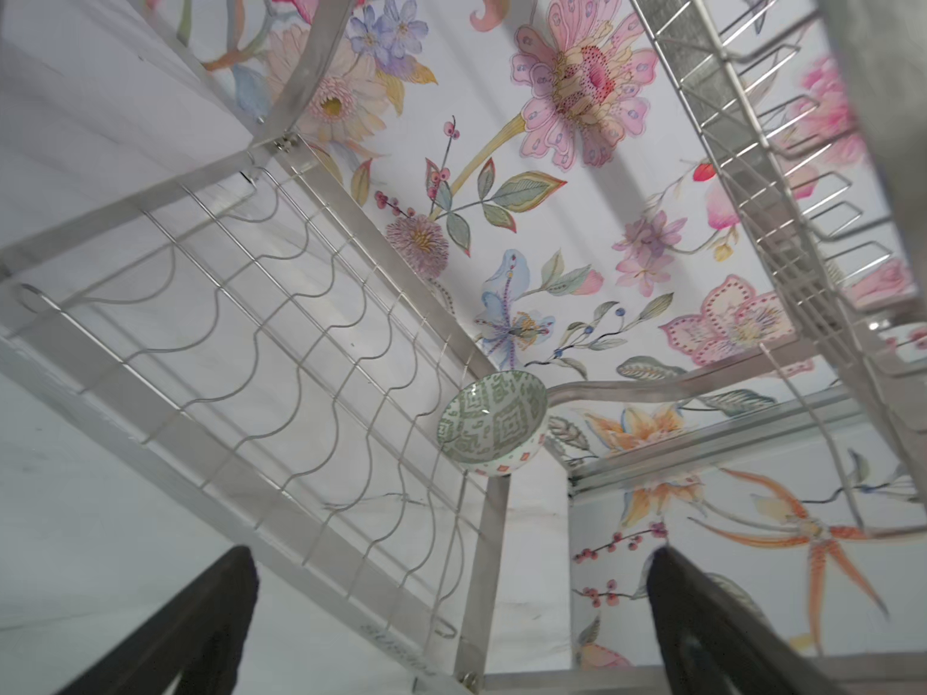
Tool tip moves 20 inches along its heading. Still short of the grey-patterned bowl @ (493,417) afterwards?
No.
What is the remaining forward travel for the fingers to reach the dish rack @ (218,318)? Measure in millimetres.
The fingertips would come level with the dish rack @ (218,318) after a forward move of 222 millimetres.
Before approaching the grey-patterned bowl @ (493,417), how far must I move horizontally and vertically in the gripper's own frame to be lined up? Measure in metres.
To line the gripper up with the grey-patterned bowl @ (493,417) in its own frame, it should move 0.045 metres to the right and 0.184 metres down.
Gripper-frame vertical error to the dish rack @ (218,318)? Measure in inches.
The up/down offset of the dish rack @ (218,318) from the tool axis, in the gripper's own frame, is 1.3 inches down.
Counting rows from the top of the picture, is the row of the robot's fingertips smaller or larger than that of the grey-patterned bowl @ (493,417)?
The row number is larger for the robot's fingertips.
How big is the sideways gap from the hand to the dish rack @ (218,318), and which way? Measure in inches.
The lateral offset of the dish rack @ (218,318) from the gripper fingertips is 7.2 inches to the left.
